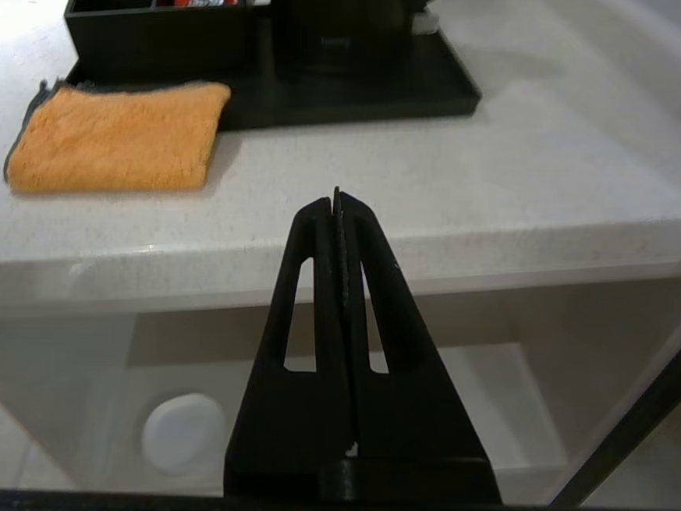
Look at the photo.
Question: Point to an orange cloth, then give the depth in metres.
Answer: [119, 136], 0.37 m

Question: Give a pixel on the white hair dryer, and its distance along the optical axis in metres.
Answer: Not visible.

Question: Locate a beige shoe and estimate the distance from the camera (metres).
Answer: Beige shoe not visible.

